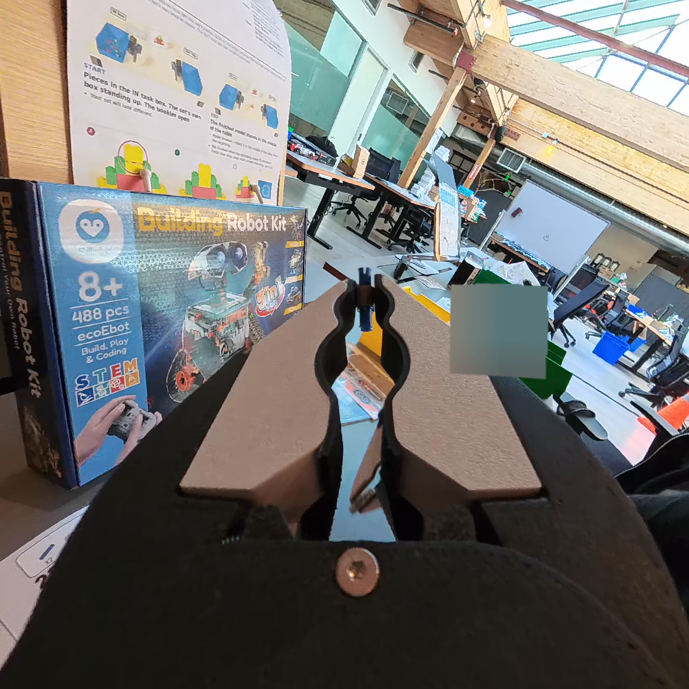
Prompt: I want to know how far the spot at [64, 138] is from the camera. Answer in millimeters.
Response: About 302 mm

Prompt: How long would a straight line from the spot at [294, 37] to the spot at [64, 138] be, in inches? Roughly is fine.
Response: About 226 in

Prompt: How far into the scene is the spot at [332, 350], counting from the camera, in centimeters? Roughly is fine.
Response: About 10 cm

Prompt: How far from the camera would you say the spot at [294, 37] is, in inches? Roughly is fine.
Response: About 179 in

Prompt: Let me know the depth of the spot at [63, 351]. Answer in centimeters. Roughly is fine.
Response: About 27 cm

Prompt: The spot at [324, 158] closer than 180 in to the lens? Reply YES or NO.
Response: YES

